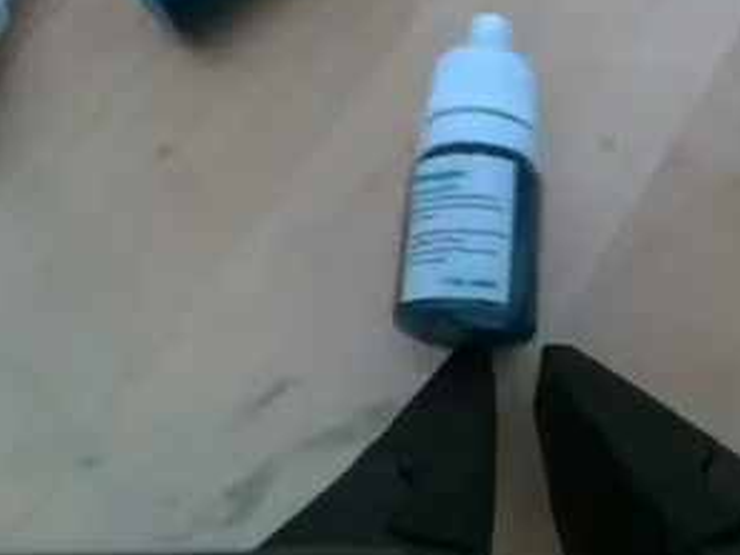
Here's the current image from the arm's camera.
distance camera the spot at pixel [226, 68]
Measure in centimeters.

I'd say 13.4 centimeters.

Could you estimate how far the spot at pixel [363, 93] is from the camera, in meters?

Its depth is about 0.128 meters.

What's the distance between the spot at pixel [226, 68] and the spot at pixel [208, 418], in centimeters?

That's roughly 5.7 centimeters.

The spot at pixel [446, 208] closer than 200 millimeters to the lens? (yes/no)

Yes.

